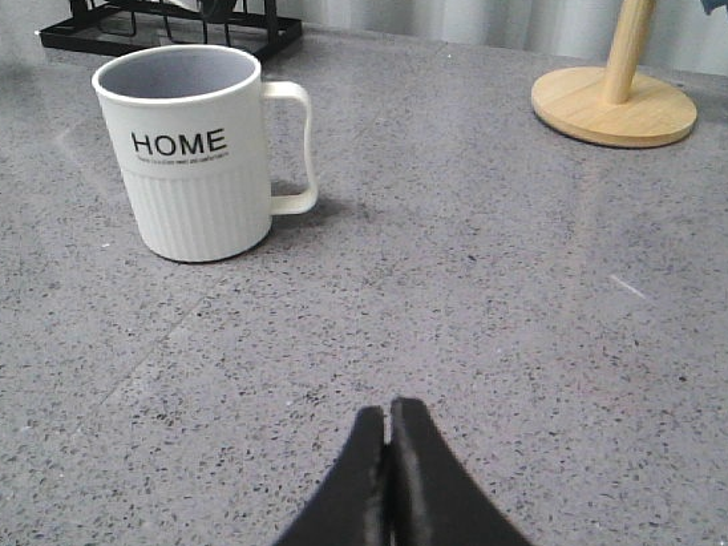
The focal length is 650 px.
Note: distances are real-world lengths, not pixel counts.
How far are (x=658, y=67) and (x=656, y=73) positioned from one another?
45mm

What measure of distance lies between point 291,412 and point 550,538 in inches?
4.47

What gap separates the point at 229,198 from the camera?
1.121 ft

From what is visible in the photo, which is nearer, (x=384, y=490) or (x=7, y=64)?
(x=384, y=490)

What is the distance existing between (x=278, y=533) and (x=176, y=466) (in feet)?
0.170

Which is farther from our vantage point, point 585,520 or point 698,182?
point 698,182

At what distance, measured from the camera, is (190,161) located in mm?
320

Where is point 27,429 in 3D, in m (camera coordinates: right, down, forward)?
(-0.138, 0.064, 0.274)

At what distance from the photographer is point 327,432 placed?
268 mm

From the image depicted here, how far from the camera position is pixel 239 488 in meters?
0.248

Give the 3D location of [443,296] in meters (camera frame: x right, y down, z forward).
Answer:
(0.041, 0.012, 0.338)

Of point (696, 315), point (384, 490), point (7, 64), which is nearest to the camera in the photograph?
point (384, 490)

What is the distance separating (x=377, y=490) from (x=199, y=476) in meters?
0.187

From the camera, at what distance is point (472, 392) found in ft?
0.931

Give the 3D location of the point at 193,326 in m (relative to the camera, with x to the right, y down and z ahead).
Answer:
(-0.084, 0.026, 0.323)

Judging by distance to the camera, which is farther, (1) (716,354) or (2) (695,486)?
(1) (716,354)

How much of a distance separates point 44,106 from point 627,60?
0.462 metres

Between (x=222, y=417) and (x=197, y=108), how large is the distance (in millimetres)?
140

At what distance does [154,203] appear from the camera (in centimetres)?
33.9

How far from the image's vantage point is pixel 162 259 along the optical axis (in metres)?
0.368

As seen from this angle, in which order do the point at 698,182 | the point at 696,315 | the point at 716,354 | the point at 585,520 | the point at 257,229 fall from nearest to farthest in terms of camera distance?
the point at 585,520 < the point at 716,354 < the point at 696,315 < the point at 257,229 < the point at 698,182

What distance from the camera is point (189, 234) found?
13.70 inches

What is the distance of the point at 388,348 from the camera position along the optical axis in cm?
30.8
